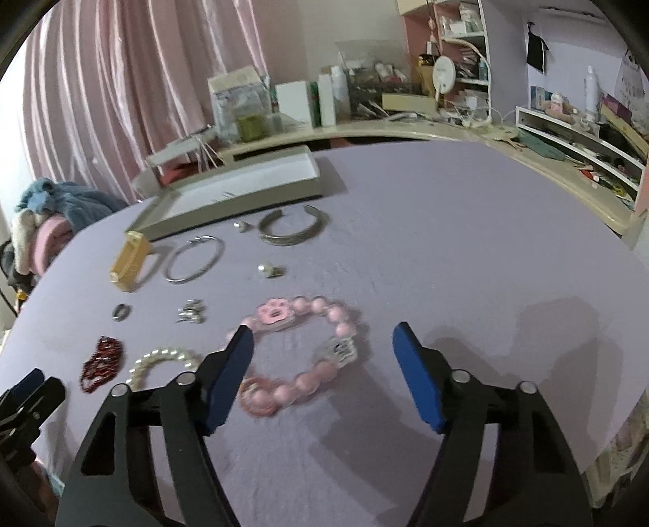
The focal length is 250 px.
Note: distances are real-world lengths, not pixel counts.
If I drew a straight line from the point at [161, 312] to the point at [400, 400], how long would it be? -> It comes to 0.204 meters.
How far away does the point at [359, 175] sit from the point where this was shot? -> Depth: 0.349 meters.
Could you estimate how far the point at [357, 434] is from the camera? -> Close to 0.104 meters.
